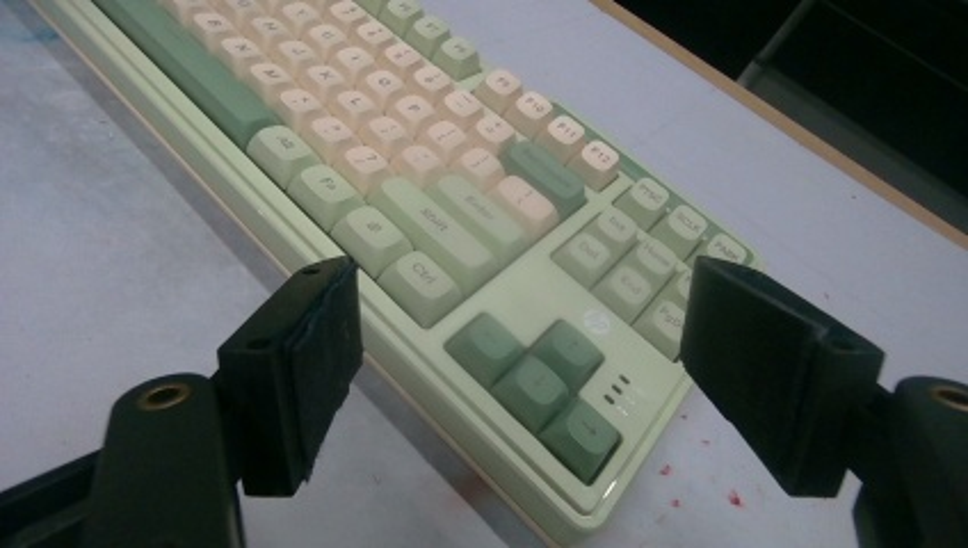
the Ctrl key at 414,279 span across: 2.2 cm
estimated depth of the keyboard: 18.9 cm
